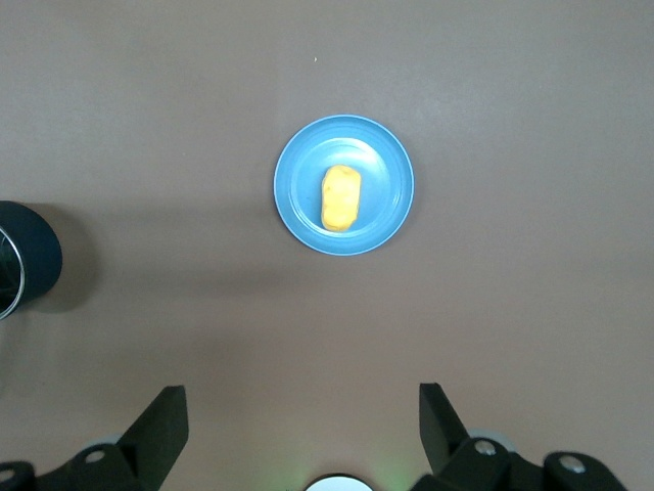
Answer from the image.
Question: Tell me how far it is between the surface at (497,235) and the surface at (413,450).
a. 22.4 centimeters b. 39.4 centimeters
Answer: b

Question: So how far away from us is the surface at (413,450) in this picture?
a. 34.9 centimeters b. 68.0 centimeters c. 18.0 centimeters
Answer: b

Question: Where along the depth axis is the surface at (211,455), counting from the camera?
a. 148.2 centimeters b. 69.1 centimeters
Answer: b

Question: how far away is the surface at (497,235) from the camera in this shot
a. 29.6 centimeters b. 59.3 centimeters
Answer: b

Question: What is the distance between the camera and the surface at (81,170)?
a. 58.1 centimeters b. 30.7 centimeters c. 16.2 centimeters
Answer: a

